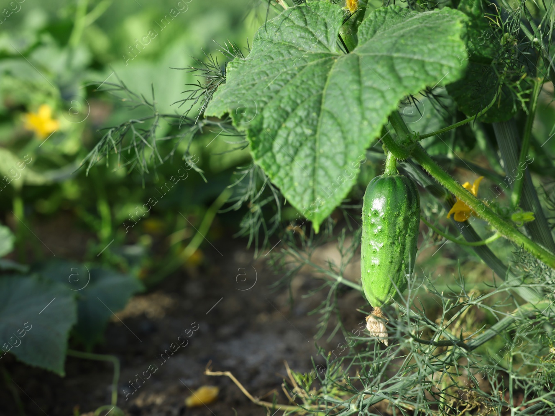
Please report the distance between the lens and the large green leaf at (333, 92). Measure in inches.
15.6 inches
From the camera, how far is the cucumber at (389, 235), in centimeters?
47.1 centimeters
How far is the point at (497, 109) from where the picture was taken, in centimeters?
51.5 centimeters
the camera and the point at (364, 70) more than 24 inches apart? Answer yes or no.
no
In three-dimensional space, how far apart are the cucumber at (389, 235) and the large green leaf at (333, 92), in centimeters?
11.8 centimeters
